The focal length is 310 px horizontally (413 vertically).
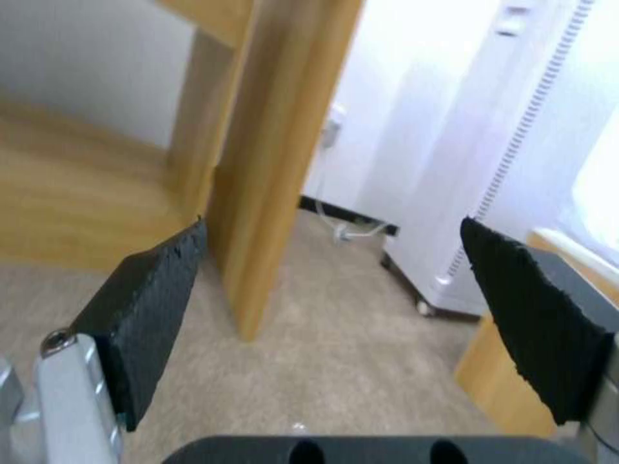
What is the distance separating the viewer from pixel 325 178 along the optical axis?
4.865 feet

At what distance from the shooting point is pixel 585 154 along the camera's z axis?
3.993 feet

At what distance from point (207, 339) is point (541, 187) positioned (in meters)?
1.220

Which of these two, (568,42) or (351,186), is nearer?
(568,42)

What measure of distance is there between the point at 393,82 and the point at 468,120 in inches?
15.27

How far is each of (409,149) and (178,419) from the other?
4.640 feet

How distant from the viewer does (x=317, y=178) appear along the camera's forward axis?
1.465 metres

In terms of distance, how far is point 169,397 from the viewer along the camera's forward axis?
1.900ft

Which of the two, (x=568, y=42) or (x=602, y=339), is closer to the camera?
(x=602, y=339)

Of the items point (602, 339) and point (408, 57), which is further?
point (408, 57)

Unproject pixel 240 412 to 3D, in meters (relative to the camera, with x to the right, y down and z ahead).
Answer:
(-0.140, 0.275, 0.624)

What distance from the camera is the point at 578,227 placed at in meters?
1.423

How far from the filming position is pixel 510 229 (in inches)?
45.53

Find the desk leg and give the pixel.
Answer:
(271, 162)

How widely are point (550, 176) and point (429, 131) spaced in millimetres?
590

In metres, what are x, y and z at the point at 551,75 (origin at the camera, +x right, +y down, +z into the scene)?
(0.768, -0.369, 0.990)

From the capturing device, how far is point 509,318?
0.322ft

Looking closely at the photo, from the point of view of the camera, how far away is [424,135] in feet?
5.329
